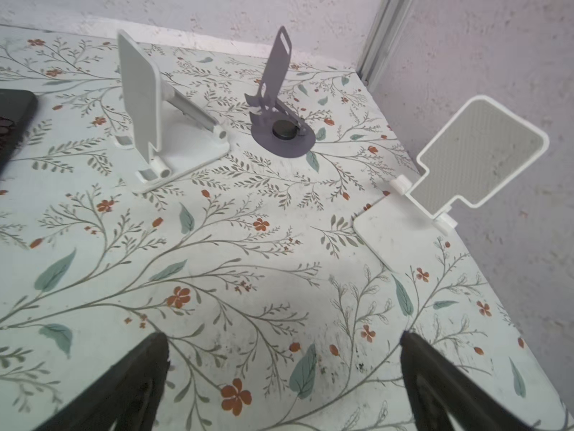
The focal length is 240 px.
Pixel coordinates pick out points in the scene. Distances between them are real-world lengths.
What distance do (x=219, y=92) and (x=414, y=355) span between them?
35.6cm

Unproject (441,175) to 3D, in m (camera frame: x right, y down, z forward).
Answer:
(0.141, -0.034, 0.219)

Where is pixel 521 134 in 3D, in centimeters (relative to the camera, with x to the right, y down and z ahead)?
(18.0, -5.8, 18.4)

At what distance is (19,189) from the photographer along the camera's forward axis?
20.4 cm

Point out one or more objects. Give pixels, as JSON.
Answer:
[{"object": "white stand", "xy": [163, 130]}, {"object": "grey stand", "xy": [279, 111]}]

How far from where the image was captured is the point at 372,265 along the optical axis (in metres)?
0.24

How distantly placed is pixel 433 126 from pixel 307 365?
0.38 metres

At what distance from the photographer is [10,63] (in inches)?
11.15

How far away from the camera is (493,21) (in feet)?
0.96

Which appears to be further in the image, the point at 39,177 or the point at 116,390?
the point at 39,177

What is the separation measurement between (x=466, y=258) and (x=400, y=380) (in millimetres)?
153

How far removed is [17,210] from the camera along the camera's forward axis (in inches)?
7.64

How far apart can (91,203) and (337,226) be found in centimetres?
22.9

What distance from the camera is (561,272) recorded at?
24.6cm

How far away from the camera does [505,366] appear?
0.684 ft

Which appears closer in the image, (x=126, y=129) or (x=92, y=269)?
(x=92, y=269)

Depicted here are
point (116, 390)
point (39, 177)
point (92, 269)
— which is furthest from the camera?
point (39, 177)

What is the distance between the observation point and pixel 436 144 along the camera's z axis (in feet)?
0.72
